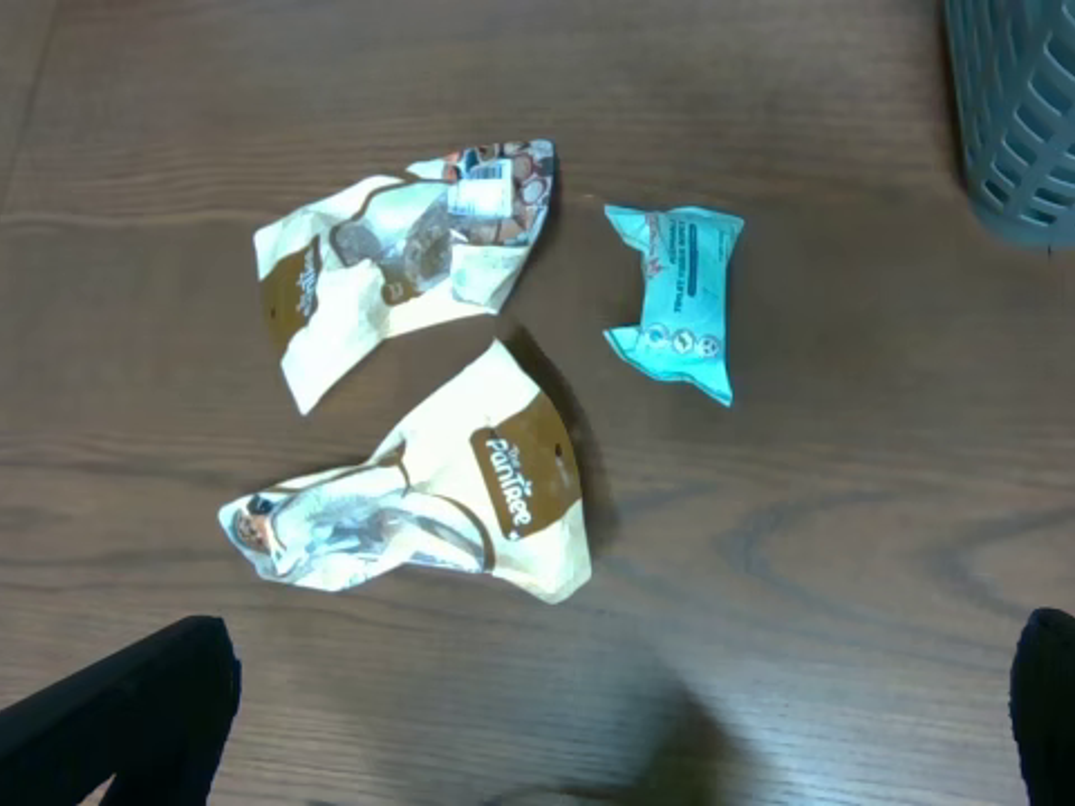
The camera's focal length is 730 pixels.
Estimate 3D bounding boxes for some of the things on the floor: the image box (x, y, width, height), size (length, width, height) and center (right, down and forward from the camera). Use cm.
- light blue wrapper: [605, 206, 139, 199], [11.3, 7.5, 4.7], [7.9, -5.7, 42.8] cm
- white and brown wrapper: [219, 343, 372, 259], [21.1, 14.2, 3.9], [-6.9, 7.8, 43.6] cm
- white and brown wrapper: [253, 141, 302, 273], [21.9, 13.6, 5.3], [-8.7, -10.1, 47.9] cm

